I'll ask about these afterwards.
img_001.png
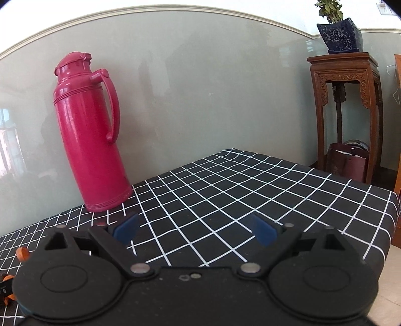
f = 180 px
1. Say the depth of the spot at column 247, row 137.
Close to 683 millimetres.
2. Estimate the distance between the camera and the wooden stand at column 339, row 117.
That's 802 millimetres.
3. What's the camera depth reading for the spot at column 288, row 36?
Somewhere near 702 millimetres.
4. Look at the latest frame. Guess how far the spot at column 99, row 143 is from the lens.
Around 366 millimetres.
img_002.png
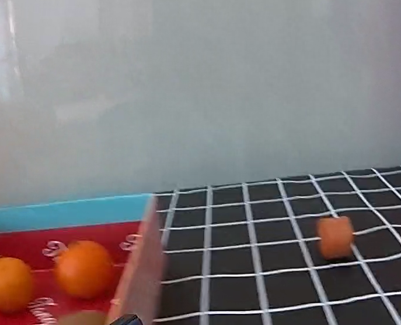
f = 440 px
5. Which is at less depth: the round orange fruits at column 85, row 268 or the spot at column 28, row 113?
The round orange fruits at column 85, row 268 are nearer the lens.
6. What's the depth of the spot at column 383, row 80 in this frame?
I'd say 504 millimetres.
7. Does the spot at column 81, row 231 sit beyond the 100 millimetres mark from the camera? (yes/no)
yes
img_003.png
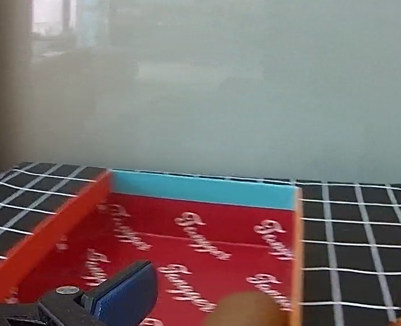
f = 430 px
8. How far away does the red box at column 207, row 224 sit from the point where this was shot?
Roughly 369 millimetres.
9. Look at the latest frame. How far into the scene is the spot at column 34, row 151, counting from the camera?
The spot at column 34, row 151 sits about 636 millimetres away.
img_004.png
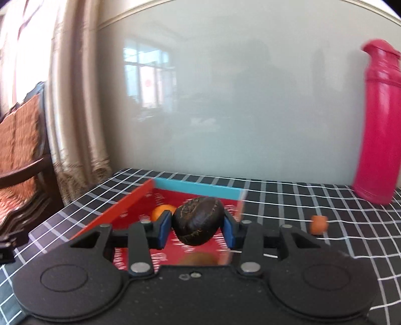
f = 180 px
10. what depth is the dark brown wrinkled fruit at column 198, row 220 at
I'd estimate 117 millimetres.
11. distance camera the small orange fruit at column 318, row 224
About 234 millimetres.
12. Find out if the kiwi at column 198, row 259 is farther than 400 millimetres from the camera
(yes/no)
no
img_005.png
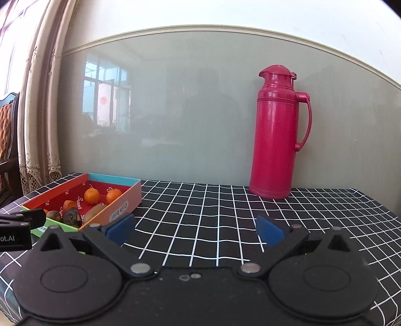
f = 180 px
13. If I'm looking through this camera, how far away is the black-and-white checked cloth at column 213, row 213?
I'd say 413 millimetres.
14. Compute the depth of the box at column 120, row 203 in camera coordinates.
The depth is 331 millimetres.
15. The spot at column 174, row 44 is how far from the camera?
I'd estimate 540 millimetres.
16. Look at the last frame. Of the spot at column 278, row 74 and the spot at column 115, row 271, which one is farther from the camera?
The spot at column 278, row 74 is further.
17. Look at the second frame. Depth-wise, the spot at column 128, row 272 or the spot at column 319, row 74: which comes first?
Going with the spot at column 128, row 272.
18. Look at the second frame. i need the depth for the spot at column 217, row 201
Approximately 462 millimetres.
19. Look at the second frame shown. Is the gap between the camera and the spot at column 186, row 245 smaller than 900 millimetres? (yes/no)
yes
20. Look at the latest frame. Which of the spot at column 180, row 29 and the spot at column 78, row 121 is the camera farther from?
I'd go with the spot at column 78, row 121.
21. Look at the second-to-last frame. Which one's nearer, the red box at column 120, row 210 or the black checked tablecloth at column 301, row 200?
I'd say the red box.
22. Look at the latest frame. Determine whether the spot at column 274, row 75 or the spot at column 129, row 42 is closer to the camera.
The spot at column 274, row 75 is in front.
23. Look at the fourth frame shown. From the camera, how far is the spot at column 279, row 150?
The depth is 442 millimetres.
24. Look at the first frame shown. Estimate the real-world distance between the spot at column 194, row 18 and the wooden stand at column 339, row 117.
Close to 909 millimetres.
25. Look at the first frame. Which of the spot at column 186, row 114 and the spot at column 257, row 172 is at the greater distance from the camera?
The farther one is the spot at column 186, row 114.
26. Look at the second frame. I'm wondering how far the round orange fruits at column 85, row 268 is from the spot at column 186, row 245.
Close to 105 millimetres.
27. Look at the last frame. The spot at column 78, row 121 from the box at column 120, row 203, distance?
It's about 531 millimetres.
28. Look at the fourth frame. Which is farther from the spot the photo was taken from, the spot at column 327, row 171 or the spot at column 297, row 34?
The spot at column 327, row 171 is further away.
